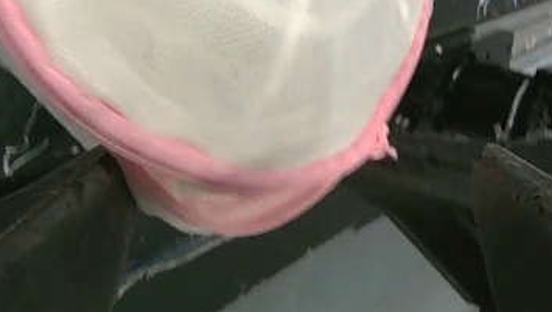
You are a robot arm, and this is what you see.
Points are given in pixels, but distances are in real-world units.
straight-line distance the point at (33, 44) to the point at (391, 260)	48.1 cm
d_depth(the point at (277, 126), the point at (33, 44))	4.3 cm
nearest to cam (the point at (336, 107)|the point at (271, 13))	The point at (271, 13)
